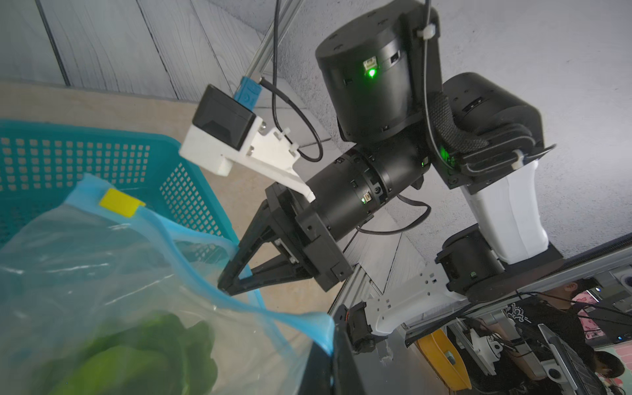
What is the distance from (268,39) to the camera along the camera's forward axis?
2.191 ft

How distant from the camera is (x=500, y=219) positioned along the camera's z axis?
235 millimetres

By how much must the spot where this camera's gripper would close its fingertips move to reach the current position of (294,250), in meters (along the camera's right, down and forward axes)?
(-0.022, -0.021, 0.069)

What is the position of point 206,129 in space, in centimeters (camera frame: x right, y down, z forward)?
(-6.8, -4.3, 12.7)

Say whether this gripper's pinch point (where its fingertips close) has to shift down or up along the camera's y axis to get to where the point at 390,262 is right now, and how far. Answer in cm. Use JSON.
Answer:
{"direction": "down", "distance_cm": 12.5}

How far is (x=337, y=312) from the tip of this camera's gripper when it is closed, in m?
0.537

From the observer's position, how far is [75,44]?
41.4 cm

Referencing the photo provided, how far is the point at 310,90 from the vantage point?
27.84 inches

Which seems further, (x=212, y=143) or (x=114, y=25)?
(x=114, y=25)

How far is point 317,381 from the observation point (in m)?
0.064

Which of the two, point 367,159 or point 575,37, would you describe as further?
point 575,37

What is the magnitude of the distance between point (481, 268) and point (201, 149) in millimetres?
367

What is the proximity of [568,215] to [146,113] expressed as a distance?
1.050 meters

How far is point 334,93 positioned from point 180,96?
683 mm

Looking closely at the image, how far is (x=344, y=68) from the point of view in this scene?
12.3 cm

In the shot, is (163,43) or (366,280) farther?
(366,280)

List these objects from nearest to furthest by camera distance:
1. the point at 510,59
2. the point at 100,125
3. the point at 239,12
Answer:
1. the point at 100,125
2. the point at 510,59
3. the point at 239,12

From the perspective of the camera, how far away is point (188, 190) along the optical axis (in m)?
0.409

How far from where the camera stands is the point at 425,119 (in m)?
0.156

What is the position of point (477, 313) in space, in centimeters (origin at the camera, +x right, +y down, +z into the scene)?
(47.0, 29.8, 67.6)

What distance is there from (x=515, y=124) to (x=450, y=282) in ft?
0.898

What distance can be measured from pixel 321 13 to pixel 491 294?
75.5 centimetres

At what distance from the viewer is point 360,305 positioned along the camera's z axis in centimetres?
50.2

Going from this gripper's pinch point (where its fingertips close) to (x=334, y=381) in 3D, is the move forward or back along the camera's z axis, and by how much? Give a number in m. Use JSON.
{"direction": "back", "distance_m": 0.030}

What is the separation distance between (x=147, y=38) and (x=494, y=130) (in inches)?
26.59

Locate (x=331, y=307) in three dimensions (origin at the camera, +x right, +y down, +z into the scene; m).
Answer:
(0.021, 0.255, 0.614)

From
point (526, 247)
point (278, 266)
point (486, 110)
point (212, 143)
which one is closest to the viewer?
point (212, 143)
